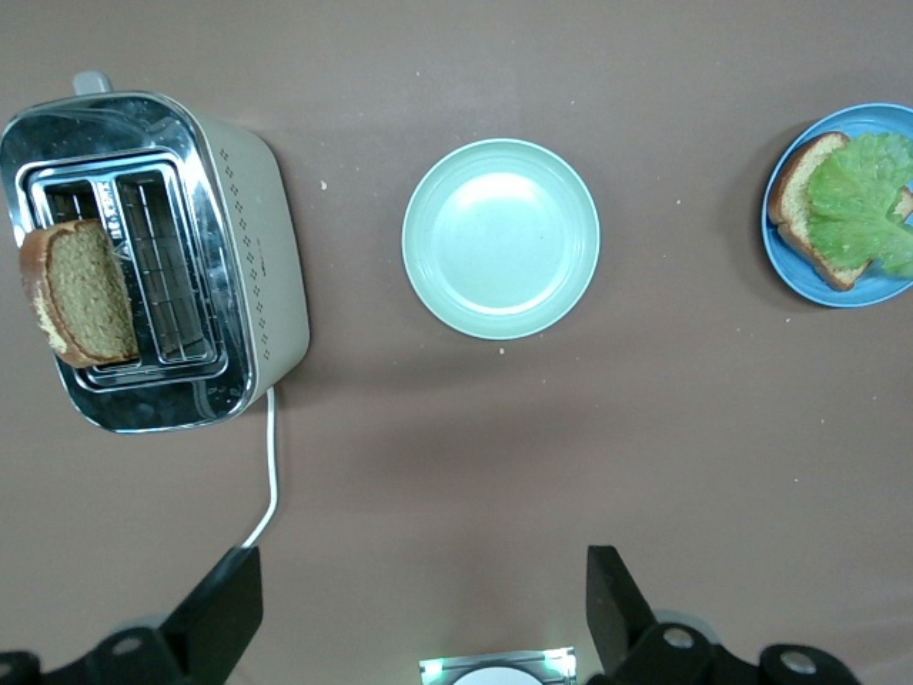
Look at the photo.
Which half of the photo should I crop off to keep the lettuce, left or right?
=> Left.
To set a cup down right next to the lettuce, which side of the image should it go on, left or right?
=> Right.
